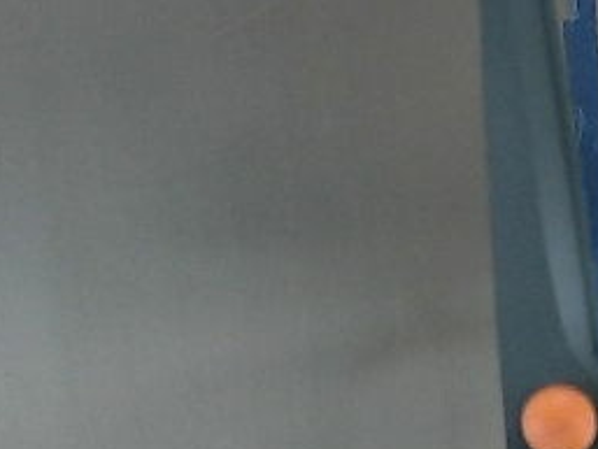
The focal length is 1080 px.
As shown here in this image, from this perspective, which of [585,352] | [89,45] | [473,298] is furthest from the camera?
[89,45]

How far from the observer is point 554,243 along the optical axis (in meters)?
0.148

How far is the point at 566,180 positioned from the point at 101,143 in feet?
0.752

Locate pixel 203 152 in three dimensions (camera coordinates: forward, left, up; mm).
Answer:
(348, 29, 23)

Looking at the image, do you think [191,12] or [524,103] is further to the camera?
[191,12]

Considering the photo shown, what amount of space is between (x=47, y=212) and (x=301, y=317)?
88mm

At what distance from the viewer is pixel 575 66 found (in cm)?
31.8

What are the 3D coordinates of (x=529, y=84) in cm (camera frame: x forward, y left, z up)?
(15.2, -3.3, 2.0)

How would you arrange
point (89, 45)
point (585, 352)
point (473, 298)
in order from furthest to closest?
point (89, 45) → point (473, 298) → point (585, 352)

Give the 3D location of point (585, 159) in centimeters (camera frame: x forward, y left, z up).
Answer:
(31.9, -8.7, 2.0)

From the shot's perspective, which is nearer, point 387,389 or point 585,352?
point 585,352

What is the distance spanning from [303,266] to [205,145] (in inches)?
1.92

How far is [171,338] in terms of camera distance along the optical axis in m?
0.354

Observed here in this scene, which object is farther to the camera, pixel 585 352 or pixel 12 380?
pixel 12 380

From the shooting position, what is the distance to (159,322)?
1.164 ft

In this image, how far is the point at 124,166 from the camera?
354 millimetres

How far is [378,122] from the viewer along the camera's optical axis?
33.4 cm

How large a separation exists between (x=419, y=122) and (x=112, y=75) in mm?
98

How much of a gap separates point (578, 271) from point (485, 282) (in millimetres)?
181

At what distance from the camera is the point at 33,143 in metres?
0.361

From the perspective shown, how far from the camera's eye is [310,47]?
0.338 metres

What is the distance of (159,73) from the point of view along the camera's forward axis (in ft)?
1.147
